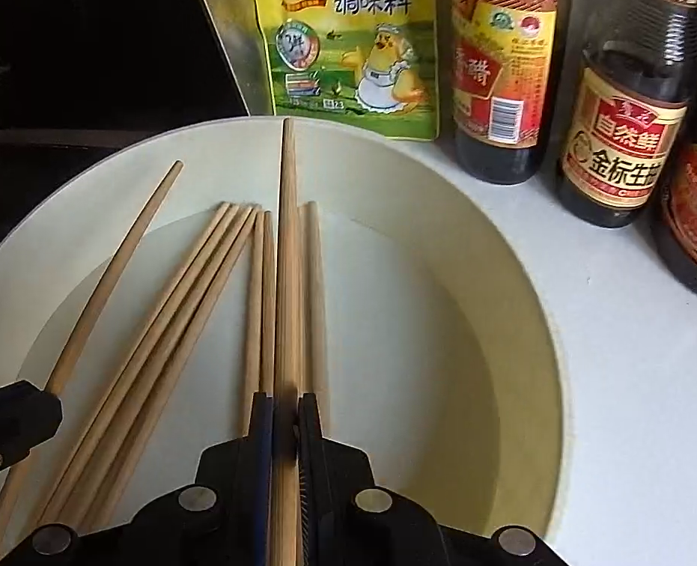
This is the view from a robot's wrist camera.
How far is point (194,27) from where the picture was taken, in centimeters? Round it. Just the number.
24
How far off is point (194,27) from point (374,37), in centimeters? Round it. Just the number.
11
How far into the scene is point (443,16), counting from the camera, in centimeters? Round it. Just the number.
25
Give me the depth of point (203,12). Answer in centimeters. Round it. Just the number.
23
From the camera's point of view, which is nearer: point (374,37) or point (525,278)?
point (525,278)
